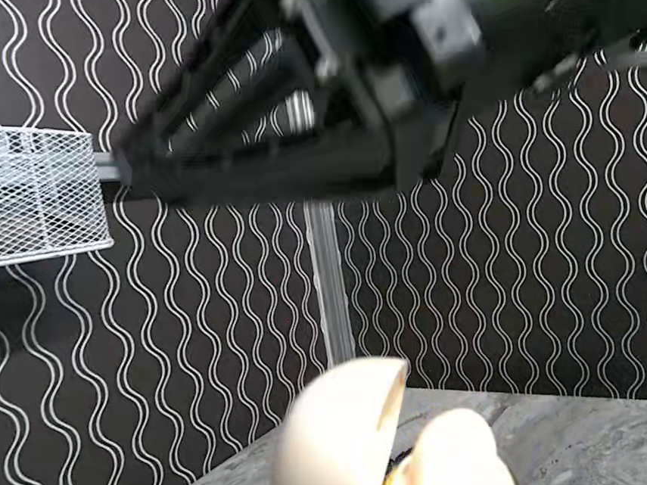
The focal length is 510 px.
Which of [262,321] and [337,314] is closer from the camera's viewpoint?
[262,321]

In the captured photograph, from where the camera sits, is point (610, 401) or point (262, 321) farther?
point (262, 321)

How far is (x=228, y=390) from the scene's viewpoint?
33.56 inches

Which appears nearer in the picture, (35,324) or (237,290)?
(35,324)

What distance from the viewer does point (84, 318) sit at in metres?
0.72

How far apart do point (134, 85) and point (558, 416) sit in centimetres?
71.9

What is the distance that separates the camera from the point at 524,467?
0.55 metres

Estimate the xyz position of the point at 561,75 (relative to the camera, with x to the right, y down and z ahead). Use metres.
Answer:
(0.080, -0.054, 0.160)

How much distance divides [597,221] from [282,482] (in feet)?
2.29

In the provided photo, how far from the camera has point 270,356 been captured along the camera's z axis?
924 mm

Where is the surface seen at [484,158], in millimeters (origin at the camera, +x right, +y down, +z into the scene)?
(255, -126, 775)

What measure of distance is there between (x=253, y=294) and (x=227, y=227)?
0.369 ft

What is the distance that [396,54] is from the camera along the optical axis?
0.15m

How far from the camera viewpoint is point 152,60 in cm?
80.8

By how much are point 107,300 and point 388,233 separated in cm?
43.8

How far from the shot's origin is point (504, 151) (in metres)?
0.75

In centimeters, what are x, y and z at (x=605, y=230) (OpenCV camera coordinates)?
(40.3, -1.9, 65.8)

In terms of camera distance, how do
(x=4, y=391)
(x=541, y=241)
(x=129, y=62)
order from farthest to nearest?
(x=129, y=62), (x=541, y=241), (x=4, y=391)

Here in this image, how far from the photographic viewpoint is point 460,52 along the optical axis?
0.438 ft

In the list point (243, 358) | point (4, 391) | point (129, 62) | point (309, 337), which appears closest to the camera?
point (4, 391)

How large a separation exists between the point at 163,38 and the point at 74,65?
137 millimetres

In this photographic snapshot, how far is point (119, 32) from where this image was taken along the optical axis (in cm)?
77.7

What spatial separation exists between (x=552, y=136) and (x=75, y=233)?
58.5 centimetres
